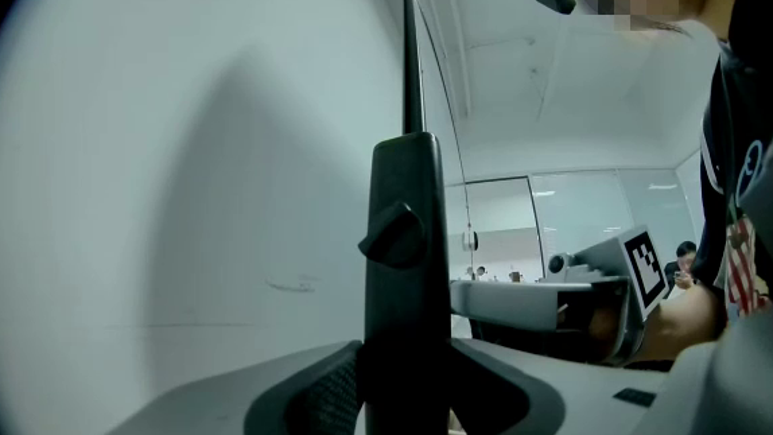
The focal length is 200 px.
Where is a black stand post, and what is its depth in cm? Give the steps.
Position in the image: (407, 251)
Edge pixels: (366, 274), (447, 274)
Size in pixels = 447 - 366 = 81 px
Real size ≈ 4.1 cm
Distance from the camera = focal length * real size / size in pixels = 200 * 4.1 / 81 = 10.1 cm
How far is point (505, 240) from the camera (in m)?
2.297
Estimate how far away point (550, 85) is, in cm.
184.2
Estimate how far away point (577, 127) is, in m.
2.103
